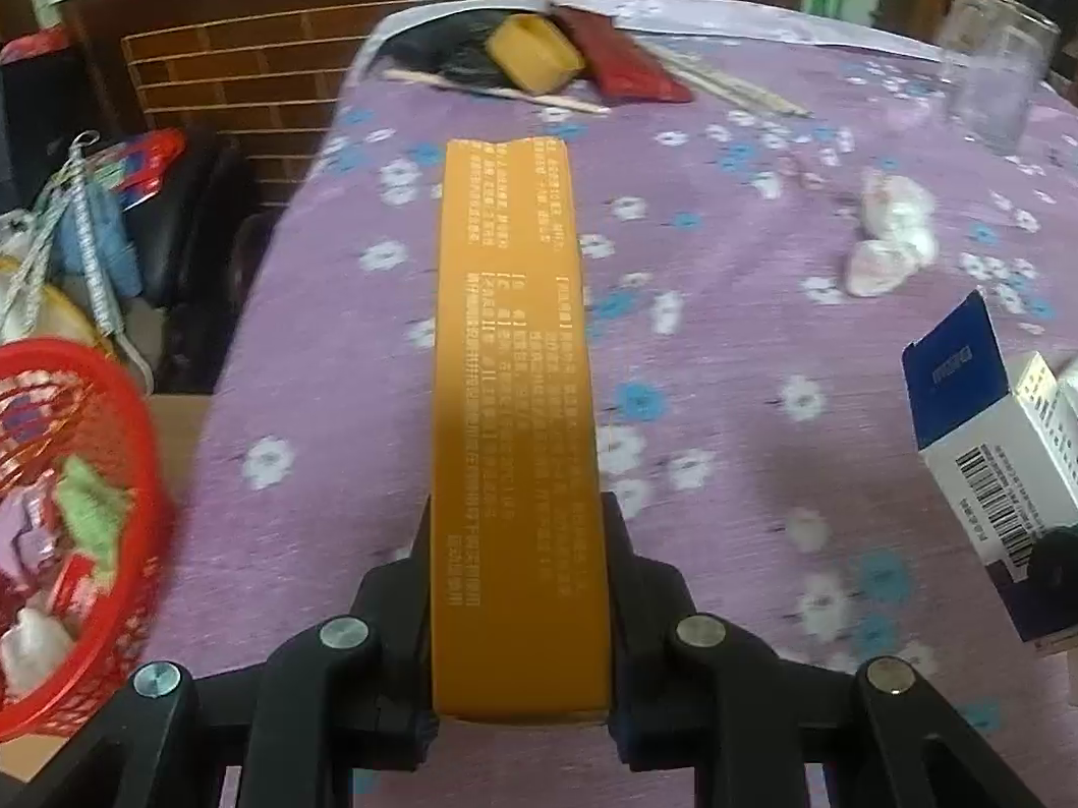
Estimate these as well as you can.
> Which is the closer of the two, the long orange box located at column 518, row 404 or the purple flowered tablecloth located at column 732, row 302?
the long orange box
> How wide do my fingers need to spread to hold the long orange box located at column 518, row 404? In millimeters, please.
~23 millimeters
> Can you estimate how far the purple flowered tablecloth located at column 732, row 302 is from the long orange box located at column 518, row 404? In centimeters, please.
~26 centimeters
